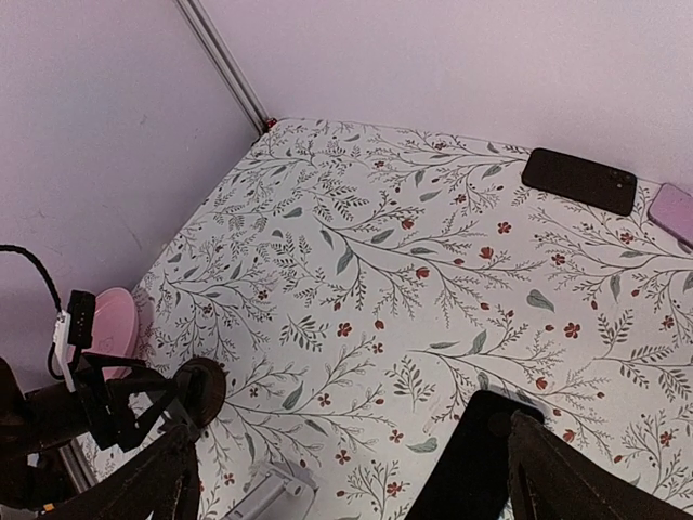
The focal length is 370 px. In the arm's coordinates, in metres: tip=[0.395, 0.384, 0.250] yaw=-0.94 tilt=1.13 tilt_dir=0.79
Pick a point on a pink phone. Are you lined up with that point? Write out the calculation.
Pink phone: pixel (667, 216)
Where the gripper would land if it went straight down: (443, 477)
Offset right in the picture ≈ 0.309 m
Offset up in the picture ≈ 0.206 m
Picture right, in the arm's axes = (cos(yaw), sin(yaw)) = (cos(-0.94), sin(-0.94)) = (0.590, -0.808)
Picture up, in the arm's axes = (-sin(yaw), cos(yaw)) = (0.808, 0.590)
Move = offset right × picture right + offset up × picture up = 0.309 × (0.590, -0.808) + 0.206 × (0.808, 0.590) = (0.349, -0.128) m
New position = tip + move = (0.395, 0.384) + (0.349, -0.128) = (0.744, 0.256) m
Length of the move = √(0.349² + (-0.128)²) = 0.372 m
Lined up (within 0.02 m)? 0.372 ≥ 0.02, so no
